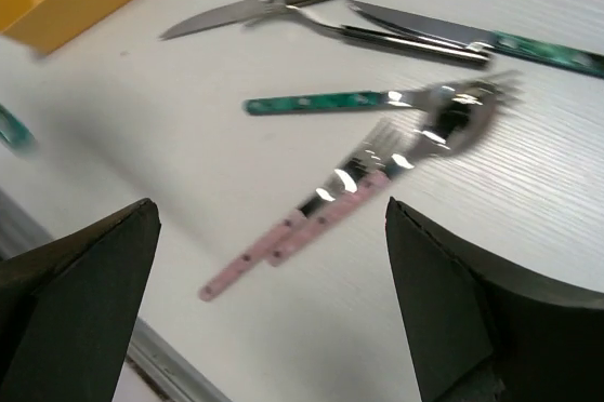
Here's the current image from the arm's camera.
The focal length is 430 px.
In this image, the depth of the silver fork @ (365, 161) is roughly 0.33m.
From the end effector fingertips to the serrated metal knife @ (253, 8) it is 0.29m.
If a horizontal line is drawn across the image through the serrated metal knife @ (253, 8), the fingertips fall below it.
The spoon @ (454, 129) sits 0.30m from the camera.
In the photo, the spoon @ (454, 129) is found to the right of the gripper.
